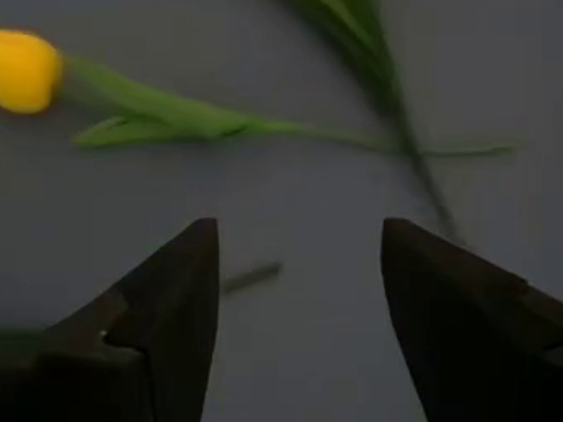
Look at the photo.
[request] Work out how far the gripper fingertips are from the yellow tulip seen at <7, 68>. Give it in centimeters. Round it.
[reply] 17 centimeters.
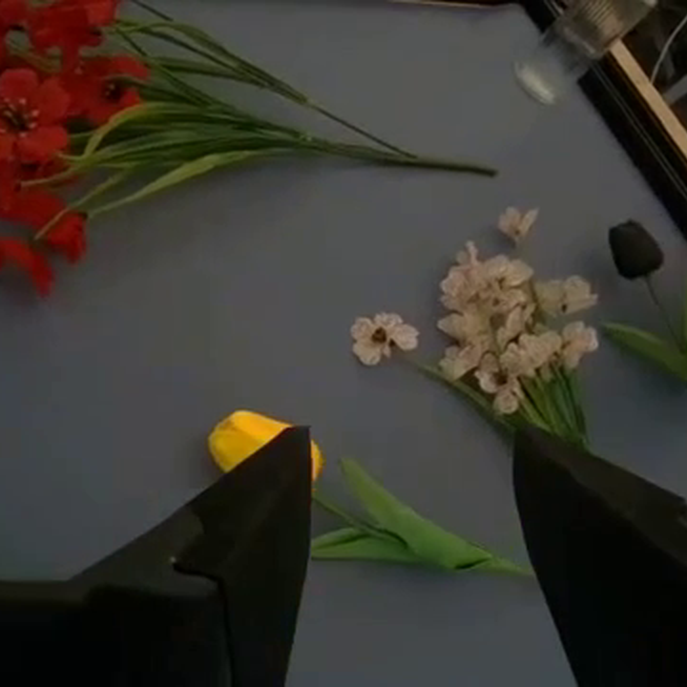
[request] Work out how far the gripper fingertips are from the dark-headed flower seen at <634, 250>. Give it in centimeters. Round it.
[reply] 41 centimeters.
